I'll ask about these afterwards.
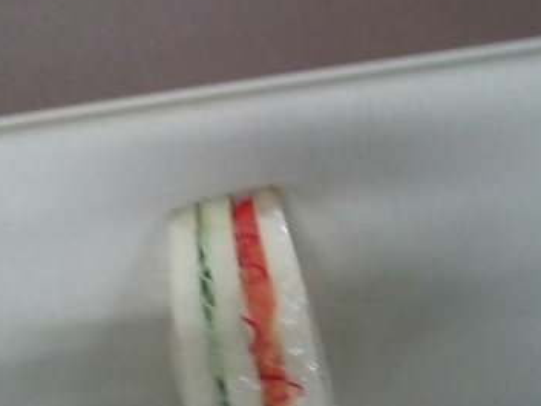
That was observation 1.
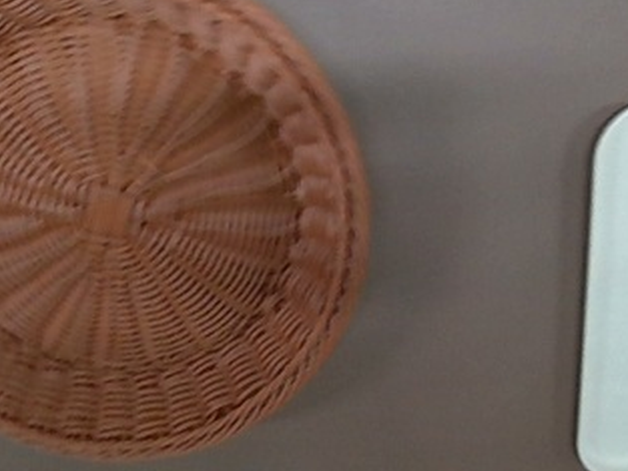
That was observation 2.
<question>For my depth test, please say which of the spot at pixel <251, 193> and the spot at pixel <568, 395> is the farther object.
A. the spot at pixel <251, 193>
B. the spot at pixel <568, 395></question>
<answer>B</answer>
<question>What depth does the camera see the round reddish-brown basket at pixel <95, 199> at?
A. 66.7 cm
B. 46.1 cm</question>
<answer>B</answer>
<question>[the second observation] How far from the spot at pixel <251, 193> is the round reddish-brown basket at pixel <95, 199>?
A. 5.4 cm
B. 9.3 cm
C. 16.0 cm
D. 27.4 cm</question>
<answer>B</answer>
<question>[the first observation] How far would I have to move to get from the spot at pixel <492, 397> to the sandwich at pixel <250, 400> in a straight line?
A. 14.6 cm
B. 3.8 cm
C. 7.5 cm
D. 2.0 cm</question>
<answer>A</answer>
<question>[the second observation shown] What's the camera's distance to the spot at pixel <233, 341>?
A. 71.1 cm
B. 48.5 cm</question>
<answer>B</answer>
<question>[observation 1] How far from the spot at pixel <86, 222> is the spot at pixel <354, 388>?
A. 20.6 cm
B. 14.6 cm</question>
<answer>B</answer>
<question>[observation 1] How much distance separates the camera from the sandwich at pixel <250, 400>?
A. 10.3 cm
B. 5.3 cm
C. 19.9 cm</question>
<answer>C</answer>
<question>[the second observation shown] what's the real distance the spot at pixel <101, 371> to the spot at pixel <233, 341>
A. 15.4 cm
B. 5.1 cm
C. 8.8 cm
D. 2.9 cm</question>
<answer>C</answer>
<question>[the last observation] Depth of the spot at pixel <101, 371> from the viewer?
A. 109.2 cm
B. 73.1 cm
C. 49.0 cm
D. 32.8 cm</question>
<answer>C</answer>
